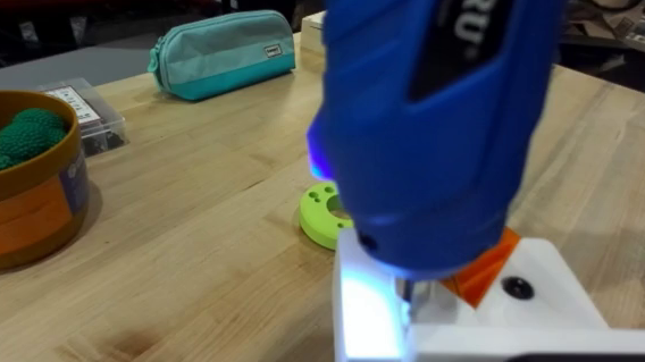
What is the depth value of the point at <422, 56>? Measure in mm. -> 70 millimeters.
What is the direct line distance between the bucket near <14, 199> and the green disc near <324, 212>? Measure in mm. -> 244 millimeters.
Who's closer to the camera, the vegetable near <26, 136> or the point at <267, 84>? -> The vegetable near <26, 136>.
From this vantage point, how far off is the green disc near <324, 212>? Measure in mm. -> 390 millimeters.
Where along the depth axis is the bucket near <14, 199>, counting from the camera? Measure in mm. -> 296 millimeters.
What's the distance from my viewpoint to the point at <161, 326>? Measure in mm. -> 303 millimeters.
How far does the point at <451, 240> sit from the vegetable near <26, 136>? Measure in mm. -> 382 millimeters.
Give the depth of the point at <310, 345> relative to the camera. Measure in mm. -> 304 millimeters.
